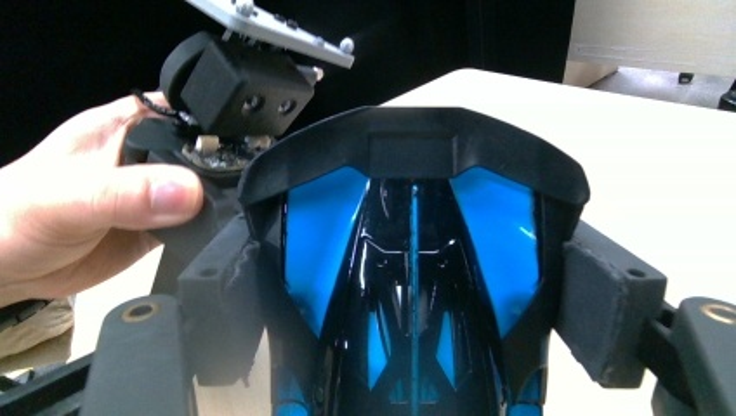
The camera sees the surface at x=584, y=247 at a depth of 3 in.
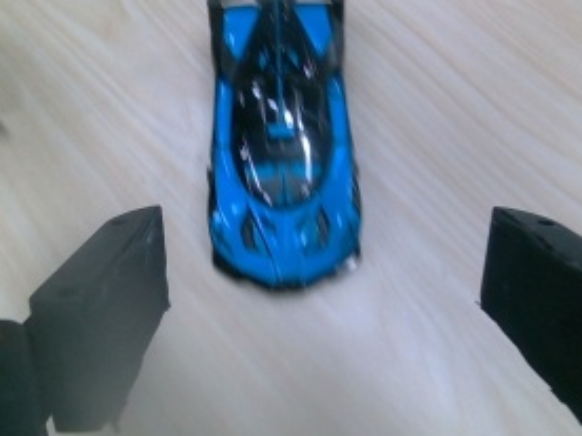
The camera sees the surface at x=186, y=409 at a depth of 8 in.
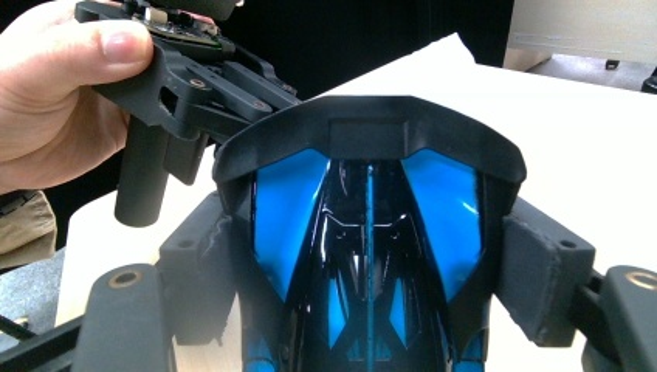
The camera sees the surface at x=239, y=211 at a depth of 3 in.
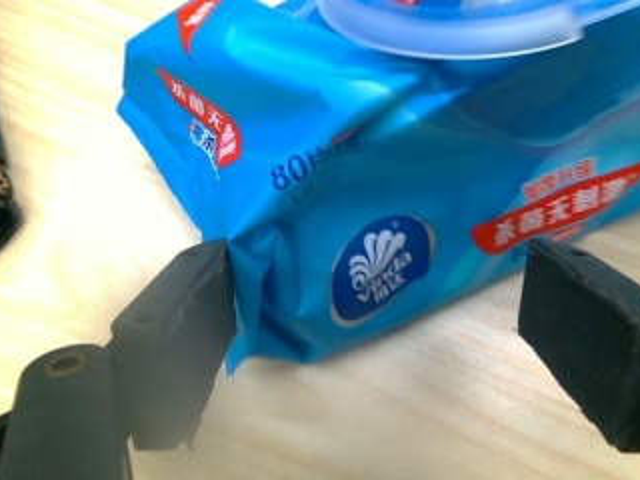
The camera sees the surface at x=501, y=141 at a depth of 4 in.
